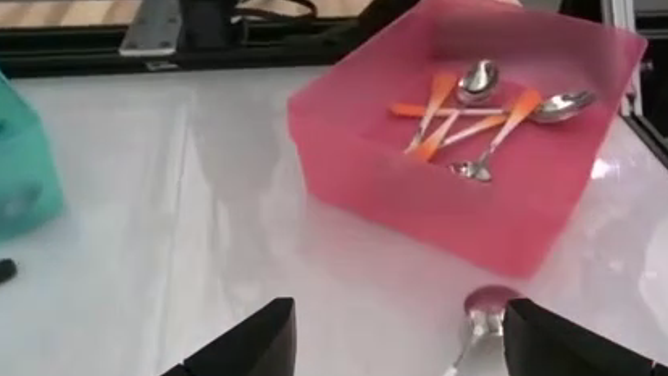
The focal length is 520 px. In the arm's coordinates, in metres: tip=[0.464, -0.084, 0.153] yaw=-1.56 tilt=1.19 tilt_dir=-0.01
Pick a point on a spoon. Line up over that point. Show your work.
Spoon: pixel (484, 300)
Going straight down, the gripper lands: below the image
Gap right in the image ≈ 0.070 m
Gap up in the image ≈ 0.127 m
Image right, in the arm's axes = (cos(yaw), sin(yaw)) = (cos(-1.56), sin(-1.56)) = (0.011, -1.000)
Image up, in the arm's axes = (-sin(yaw), cos(yaw)) = (1.000, 0.011)
Move = gap right · image right + gap up · image up = 0.070 · (0.011, -1.000) + 0.127 · (1.000, 0.011) = (0.128, -0.069) m
New position = tip + move = (0.464, -0.084) + (0.128, -0.069) = (0.592, -0.153) m
Length of the move = √(0.128² + (-0.069)²) = 0.145 m
Lined up before the move (within 0.02 m)? 0.145 ≥ 0.02, so no
